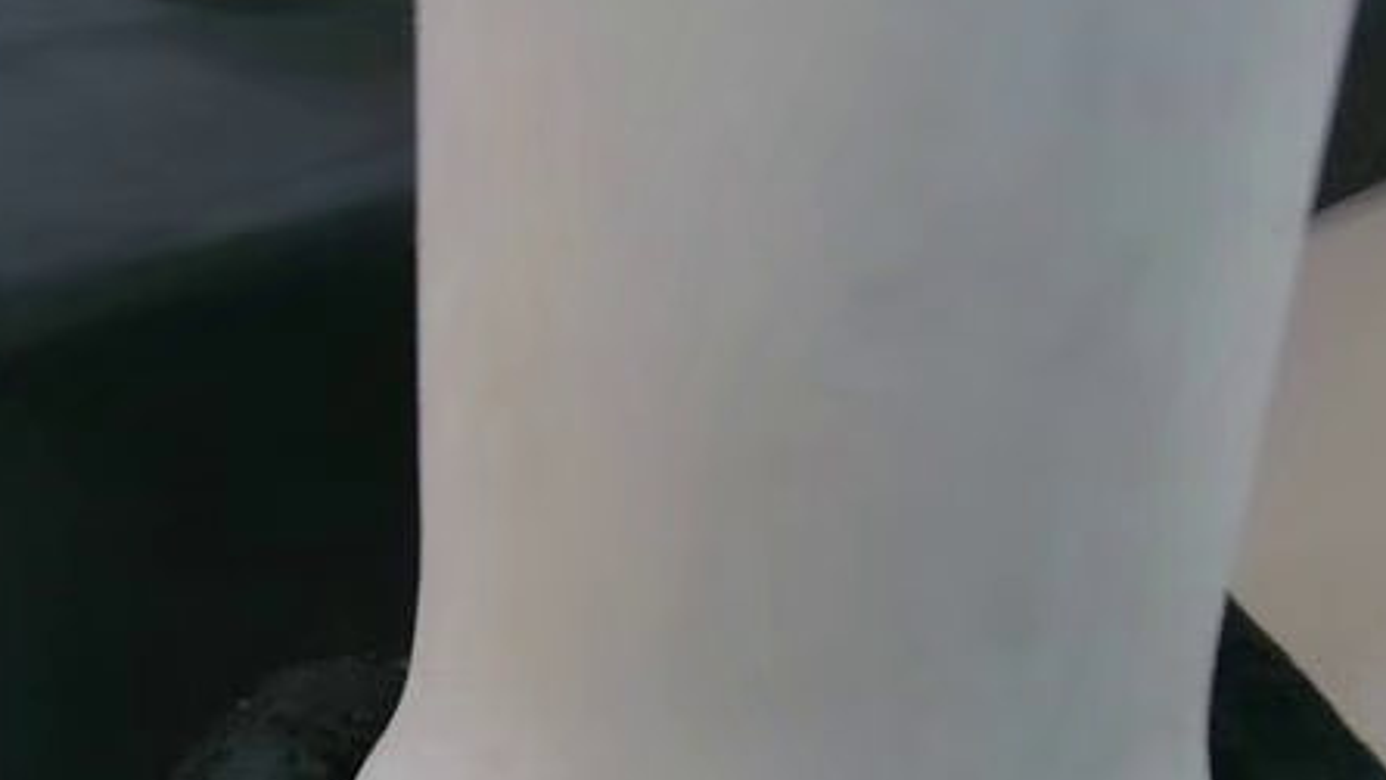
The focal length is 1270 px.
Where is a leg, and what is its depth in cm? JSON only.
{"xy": [828, 458], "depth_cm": 5.4}
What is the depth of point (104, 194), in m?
0.206
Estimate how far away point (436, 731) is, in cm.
6.1
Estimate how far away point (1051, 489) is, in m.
0.056
